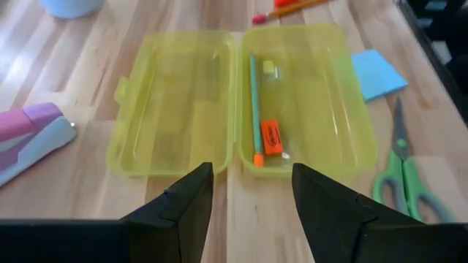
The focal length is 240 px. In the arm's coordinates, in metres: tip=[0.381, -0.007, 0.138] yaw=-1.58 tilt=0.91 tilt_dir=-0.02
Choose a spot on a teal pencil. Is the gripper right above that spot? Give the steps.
Teal pencil: pixel (254, 95)
Spot straight below the gripper: (243, 232)
Offset right in the image ≈ 0.016 m
Offset up in the image ≈ 0.167 m
Image right, in the arm's axes = (cos(yaw), sin(yaw)) = (cos(-1.58), sin(-1.58)) = (-0.009, -1.000)
Image up, in the arm's axes = (-sin(yaw), cos(yaw)) = (1.000, -0.009)
Move = offset right × image right + offset up × image up = 0.016 × (-0.009, -1.000) + 0.167 × (1.000, -0.009) = (0.167, -0.018) m
New position = tip + move = (0.381, -0.007) + (0.167, -0.018) = (0.548, -0.025) m
Length of the move = √(0.167² + (-0.018)²) = 0.168 m
Lined up (within 0.02 m)? 0.168 ≥ 0.02, so no
